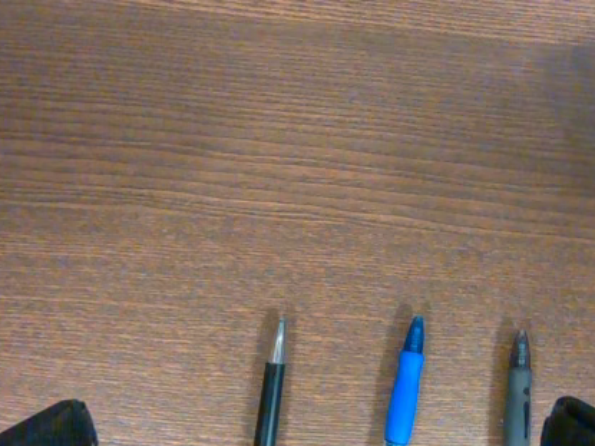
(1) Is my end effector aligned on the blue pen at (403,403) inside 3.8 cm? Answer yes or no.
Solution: no
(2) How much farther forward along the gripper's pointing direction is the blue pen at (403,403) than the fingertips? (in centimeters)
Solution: 8.8 cm
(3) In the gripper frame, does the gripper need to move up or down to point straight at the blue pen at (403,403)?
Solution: down
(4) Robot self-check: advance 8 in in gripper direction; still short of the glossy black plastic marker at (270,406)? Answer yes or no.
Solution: no
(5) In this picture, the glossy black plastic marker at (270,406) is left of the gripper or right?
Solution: left
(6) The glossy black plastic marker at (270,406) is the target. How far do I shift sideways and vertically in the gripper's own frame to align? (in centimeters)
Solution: 2.5 cm to the left and 8.0 cm down
